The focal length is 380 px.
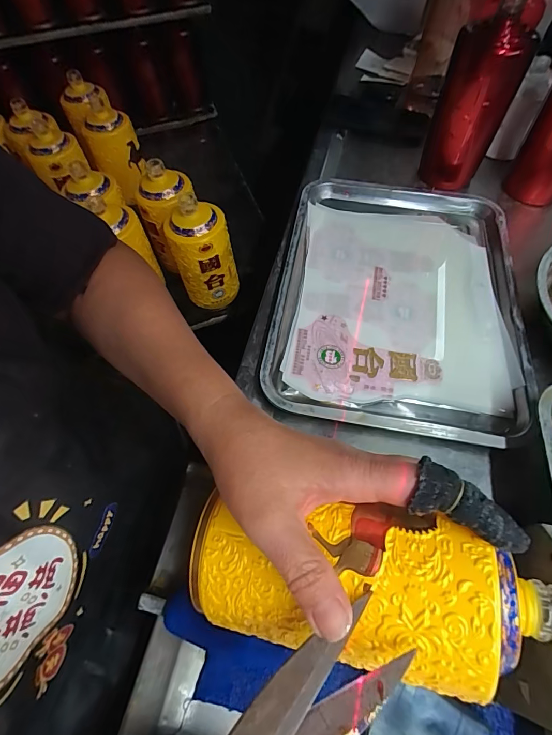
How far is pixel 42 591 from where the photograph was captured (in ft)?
0.740

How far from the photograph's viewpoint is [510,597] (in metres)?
0.178

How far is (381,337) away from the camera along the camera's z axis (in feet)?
1.327

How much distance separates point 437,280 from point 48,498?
0.421 m

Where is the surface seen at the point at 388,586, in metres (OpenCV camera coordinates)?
(0.052, 0.101, 0.181)

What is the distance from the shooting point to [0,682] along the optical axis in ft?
0.701

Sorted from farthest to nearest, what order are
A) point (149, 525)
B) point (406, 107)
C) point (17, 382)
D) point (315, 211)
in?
point (406, 107) → point (315, 211) → point (149, 525) → point (17, 382)

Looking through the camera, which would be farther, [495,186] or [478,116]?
[495,186]

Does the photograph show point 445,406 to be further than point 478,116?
No

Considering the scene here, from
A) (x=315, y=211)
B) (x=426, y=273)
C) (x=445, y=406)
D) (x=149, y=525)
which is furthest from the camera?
(x=315, y=211)

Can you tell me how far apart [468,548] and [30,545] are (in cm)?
22.5

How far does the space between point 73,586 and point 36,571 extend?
3.9 cm

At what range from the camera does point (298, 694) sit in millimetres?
161

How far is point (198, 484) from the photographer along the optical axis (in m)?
0.307

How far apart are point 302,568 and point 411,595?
2.04 inches

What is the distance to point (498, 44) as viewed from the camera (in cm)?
40.4

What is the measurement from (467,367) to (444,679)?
0.916ft

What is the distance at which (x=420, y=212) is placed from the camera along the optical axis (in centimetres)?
50.9

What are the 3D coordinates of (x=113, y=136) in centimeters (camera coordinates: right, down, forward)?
(-29.6, -42.1, 68.8)

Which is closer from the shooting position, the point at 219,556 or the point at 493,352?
the point at 219,556

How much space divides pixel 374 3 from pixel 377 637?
993 millimetres

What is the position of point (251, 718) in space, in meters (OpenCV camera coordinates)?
(-0.010, 0.141, 0.158)

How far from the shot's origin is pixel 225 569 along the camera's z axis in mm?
205
